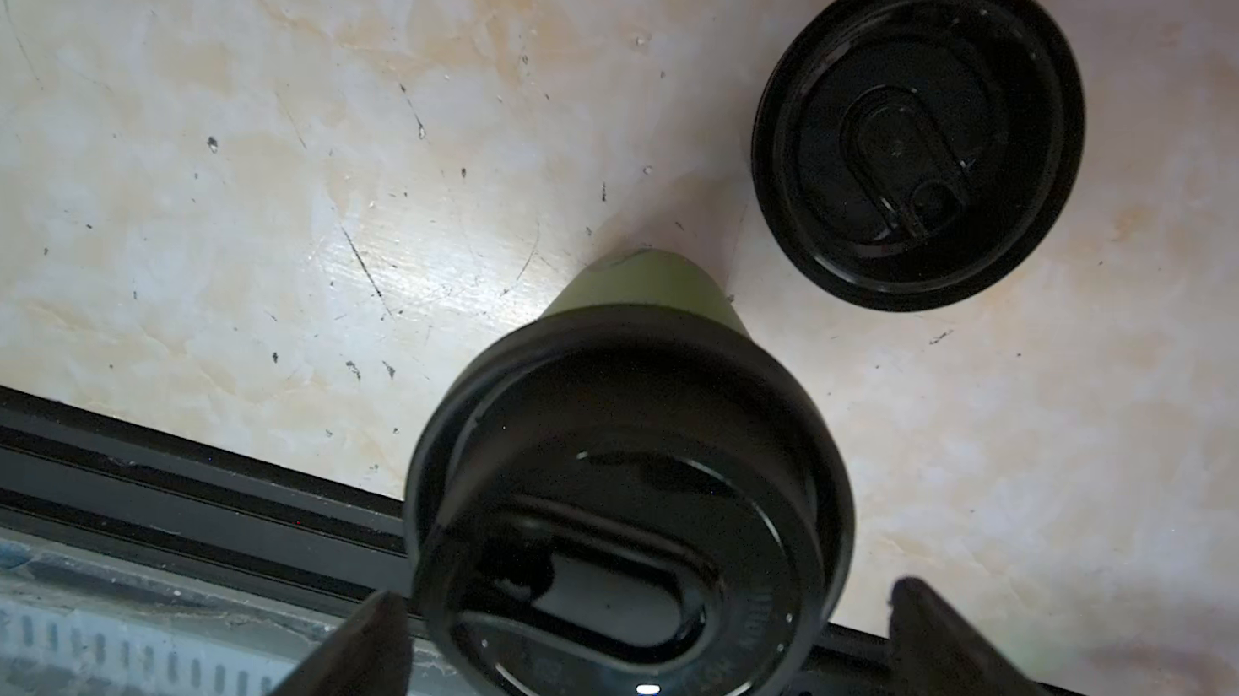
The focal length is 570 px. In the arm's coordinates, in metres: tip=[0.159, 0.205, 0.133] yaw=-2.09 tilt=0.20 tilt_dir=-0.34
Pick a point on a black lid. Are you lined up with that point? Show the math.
Black lid: at (624, 552)
Spot straight below the gripper: (656, 593)
Error right in the image ≈ -0.006 m
Error up in the image ≈ 0.008 m
Image right, in the arm's axes = (cos(yaw), sin(yaw)) = (cos(-2.09), sin(-2.09)) = (-0.496, -0.868)
Image up, in the arm's axes = (-sin(yaw), cos(yaw)) = (0.868, -0.496)
Move = error right · image right + error up · image up = -0.006 · (-0.496, -0.868) + 0.008 · (0.868, -0.496) = (0.010, 0.001) m
Target = tip + move = (0.159, 0.205) + (0.010, 0.001) = (0.169, 0.206) m
Length of the move = √(0.010² + 0.001²) = 0.010 m
Lined up (within 0.02 m)? 0.010 < 0.02, so yes
